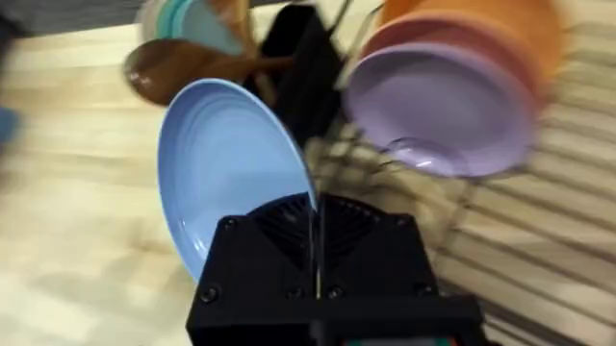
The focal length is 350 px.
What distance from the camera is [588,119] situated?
0.39 metres

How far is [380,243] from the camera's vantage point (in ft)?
0.49

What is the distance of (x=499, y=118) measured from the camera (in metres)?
0.31

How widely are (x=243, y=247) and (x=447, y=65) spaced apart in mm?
241

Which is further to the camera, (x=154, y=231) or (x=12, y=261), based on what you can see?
(x=12, y=261)

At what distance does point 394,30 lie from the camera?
322 mm

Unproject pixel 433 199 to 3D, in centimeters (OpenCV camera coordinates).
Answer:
(14.5, 3.8, 42.1)

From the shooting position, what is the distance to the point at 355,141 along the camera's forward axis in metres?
0.47

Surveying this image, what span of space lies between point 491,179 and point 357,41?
0.27 meters

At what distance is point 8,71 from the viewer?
33.60 inches

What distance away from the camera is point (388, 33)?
32.6 cm

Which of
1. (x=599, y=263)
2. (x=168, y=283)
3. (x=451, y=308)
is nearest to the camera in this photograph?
(x=451, y=308)

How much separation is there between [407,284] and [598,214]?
354 millimetres

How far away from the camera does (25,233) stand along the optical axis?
2.042 feet

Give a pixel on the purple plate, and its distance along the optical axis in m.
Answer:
(443,110), 0.339 m

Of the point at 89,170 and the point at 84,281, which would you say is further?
the point at 89,170

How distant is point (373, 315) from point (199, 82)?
0.17 meters

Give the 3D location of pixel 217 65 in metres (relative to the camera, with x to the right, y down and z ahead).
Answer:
(-0.093, -0.100, 0.344)
